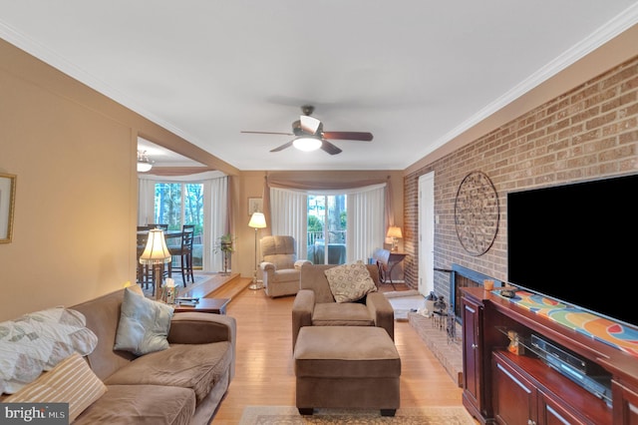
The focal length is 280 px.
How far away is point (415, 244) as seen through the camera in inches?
212

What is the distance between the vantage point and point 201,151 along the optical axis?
13.9ft

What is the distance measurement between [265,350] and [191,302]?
0.91 m

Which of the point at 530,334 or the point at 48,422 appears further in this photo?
the point at 530,334

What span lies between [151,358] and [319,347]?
3.77 feet

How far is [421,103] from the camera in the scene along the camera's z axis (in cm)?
267

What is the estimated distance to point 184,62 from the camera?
78.0 inches

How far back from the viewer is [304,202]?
628 cm

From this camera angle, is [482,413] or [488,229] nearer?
[482,413]

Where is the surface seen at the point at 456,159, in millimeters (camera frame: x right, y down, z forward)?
(1738, -676, 3549)

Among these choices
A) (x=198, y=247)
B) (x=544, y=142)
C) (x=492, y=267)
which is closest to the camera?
(x=544, y=142)

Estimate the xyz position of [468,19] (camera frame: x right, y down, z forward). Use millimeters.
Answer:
(810, -1049, 1522)

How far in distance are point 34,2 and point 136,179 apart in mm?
1572

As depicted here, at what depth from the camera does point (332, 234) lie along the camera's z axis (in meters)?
6.39

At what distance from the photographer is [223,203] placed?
619cm

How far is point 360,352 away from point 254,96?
2.27 metres

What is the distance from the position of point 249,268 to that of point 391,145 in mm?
3909

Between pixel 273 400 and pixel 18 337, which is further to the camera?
pixel 273 400

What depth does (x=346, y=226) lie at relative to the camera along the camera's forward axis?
6328 millimetres

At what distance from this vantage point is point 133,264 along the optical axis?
2.72 m

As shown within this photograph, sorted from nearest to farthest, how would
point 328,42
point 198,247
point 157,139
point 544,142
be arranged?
point 328,42 → point 544,142 → point 157,139 → point 198,247

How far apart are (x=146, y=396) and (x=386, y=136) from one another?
3.56 m

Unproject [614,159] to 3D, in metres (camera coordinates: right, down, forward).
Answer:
(1.63, -0.29, 1.55)
